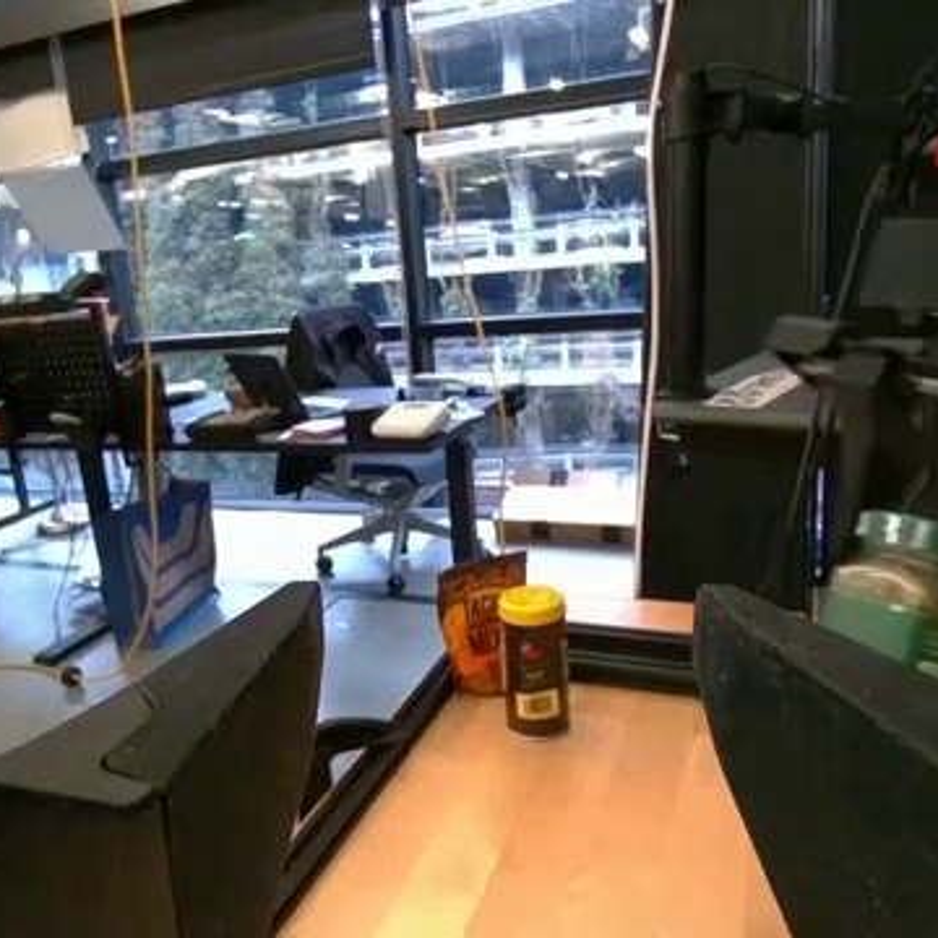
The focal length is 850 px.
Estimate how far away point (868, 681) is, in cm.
7.6
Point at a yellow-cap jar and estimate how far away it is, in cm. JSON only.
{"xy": [530, 660], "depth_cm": 62.4}
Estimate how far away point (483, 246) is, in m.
3.438
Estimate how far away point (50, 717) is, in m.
2.486
